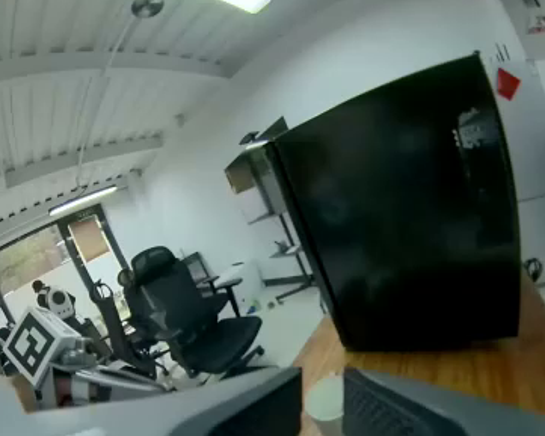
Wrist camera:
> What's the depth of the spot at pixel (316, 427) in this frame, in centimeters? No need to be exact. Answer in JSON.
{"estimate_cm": 29}
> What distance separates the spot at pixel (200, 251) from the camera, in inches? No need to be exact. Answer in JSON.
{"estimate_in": 156}
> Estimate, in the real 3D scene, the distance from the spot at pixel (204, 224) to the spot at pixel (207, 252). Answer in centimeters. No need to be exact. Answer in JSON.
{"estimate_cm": 51}
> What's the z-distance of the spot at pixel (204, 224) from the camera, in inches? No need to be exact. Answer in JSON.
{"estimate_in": 144}
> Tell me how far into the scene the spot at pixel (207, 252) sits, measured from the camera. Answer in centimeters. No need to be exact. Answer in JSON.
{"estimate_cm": 383}
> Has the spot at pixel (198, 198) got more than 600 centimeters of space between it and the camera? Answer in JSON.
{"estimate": false}
